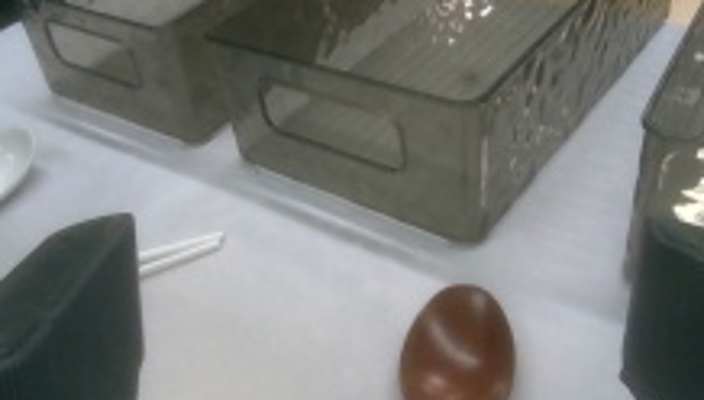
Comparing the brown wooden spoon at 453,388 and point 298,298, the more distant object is point 298,298.
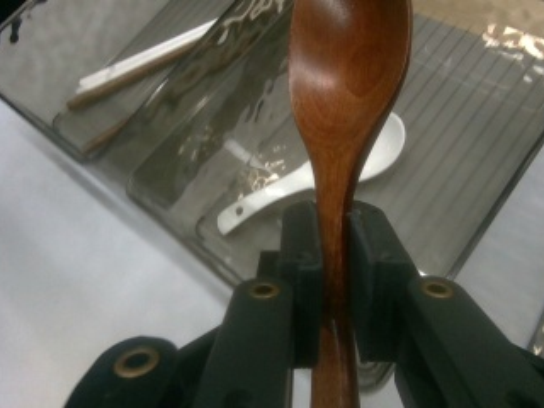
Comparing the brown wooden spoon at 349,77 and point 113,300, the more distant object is point 113,300.
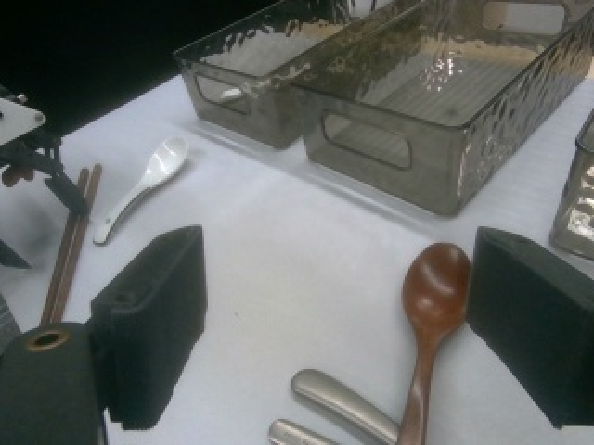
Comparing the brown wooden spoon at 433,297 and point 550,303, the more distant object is the brown wooden spoon at 433,297.
